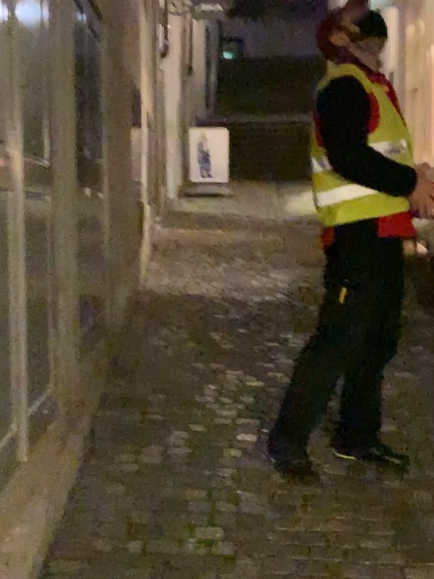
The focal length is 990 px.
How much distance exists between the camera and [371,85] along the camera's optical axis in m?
3.49

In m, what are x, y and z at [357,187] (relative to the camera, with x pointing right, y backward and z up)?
(0.49, -3.46, 0.36)

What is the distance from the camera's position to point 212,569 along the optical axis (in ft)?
9.18

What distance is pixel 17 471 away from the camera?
2.48m

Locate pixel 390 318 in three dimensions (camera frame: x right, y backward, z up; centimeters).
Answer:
(63, -362, -11)

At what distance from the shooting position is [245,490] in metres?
3.40

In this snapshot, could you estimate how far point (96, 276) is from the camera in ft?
14.3

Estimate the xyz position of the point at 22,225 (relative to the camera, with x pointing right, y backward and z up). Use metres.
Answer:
(-0.49, -2.48, 0.16)

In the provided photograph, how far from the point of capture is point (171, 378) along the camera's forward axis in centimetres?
469

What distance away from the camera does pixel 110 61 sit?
175 inches

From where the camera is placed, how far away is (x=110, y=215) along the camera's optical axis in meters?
4.51

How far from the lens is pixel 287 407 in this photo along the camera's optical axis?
363 centimetres
